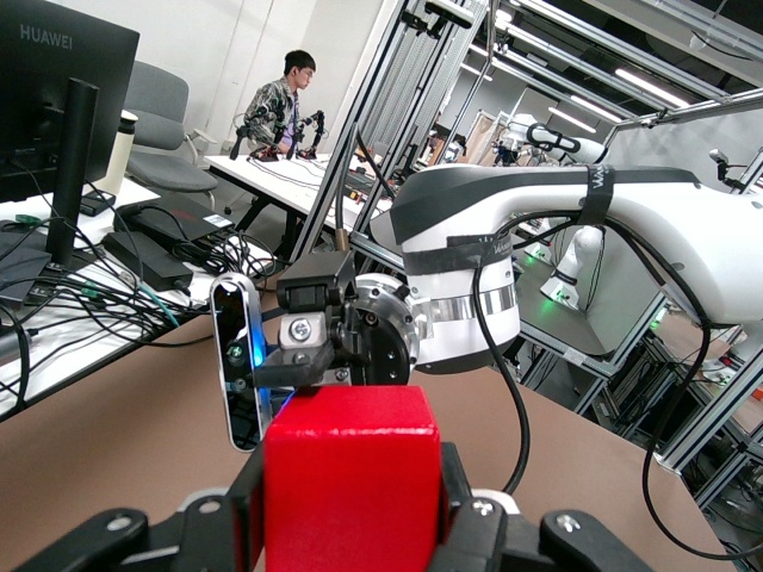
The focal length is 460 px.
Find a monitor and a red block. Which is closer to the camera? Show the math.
Monitor: at (60, 84), depth ≈ 79.7 cm
Red block: at (353, 477), depth ≈ 12.6 cm
Comparison: 12.6 < 79.7
Closer: red block
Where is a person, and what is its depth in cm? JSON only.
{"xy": [277, 104], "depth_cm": 258.5}
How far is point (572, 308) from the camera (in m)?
2.647
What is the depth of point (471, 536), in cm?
10.1
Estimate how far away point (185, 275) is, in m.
0.990
